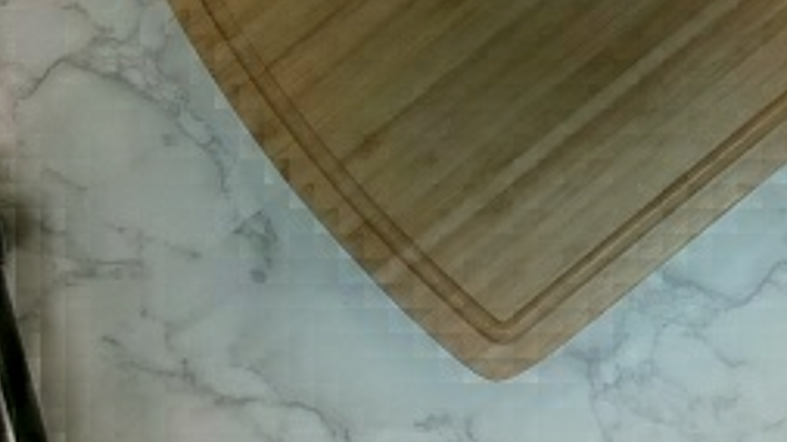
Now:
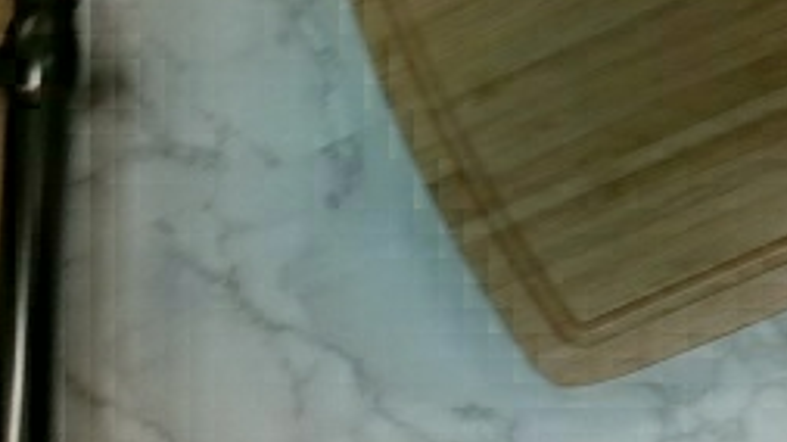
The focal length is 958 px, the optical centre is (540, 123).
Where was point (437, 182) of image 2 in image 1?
[348, 236]
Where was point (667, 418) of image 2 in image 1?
[593, 376]
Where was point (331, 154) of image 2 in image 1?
[244, 233]
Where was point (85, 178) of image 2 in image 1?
[22, 319]
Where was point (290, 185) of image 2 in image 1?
[216, 270]
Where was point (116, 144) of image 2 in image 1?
[41, 279]
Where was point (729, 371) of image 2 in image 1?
[634, 323]
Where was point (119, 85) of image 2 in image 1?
[28, 225]
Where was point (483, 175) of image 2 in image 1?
[387, 220]
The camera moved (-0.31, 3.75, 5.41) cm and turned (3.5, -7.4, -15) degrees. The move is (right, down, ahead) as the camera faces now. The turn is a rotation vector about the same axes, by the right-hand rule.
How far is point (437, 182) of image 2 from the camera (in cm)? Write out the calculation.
In image 1: (348, 236)
Lens distortion: small
Corrected for the turn = (348, 236) rotated by (-3.5, 7.4, 15) degrees = (442, 255)
Disparity in y = 255 − 182 = 73 px
Pixels from centre = 255 − 123 = 132 px
Depth = (focal length × move down − pixels from centre × move ahead) ÷ disparity = (958 × 3.75 − 132 × 5.41) ÷ 73 = (3592.5 − 714.12) ÷ 73 = 2878.38 ÷ 73 = 39.4 cm
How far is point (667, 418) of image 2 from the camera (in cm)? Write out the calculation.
In image 1: (593, 376)
Lens distortion: small
Corrected for the turn = (593, 376) rotated by (-3.5, 7.4, 15) degrees = (642, 464)
Disparity in y = 464 − 418 = 46 px
Pixels from centre = 464 − 123 = 341 px
Depth = (focal length × move down − pixels from centre × move ahead) ÷ disparity = (958 × 3.75 − 341 × 5.41) ÷ 46 = (3592.5 − 1844.81) ÷ 46 = 1747.69 ÷ 46 = 38.0 cm
